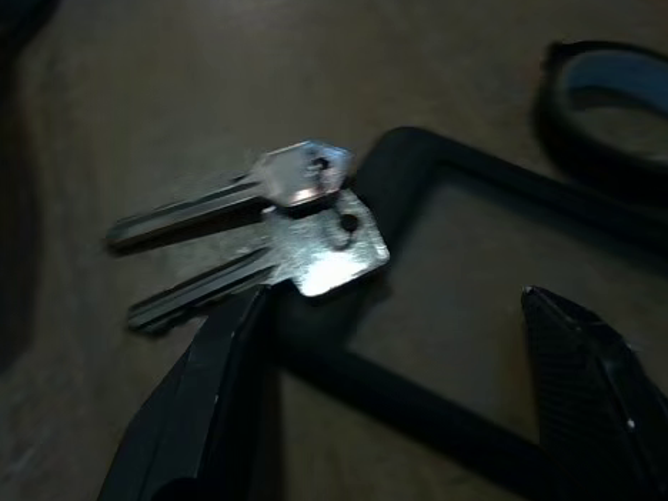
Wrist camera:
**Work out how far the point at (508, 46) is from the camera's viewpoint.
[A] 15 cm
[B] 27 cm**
A

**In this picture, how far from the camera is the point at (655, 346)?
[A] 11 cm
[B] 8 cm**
A

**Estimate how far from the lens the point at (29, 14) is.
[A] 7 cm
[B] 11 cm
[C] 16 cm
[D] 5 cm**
C

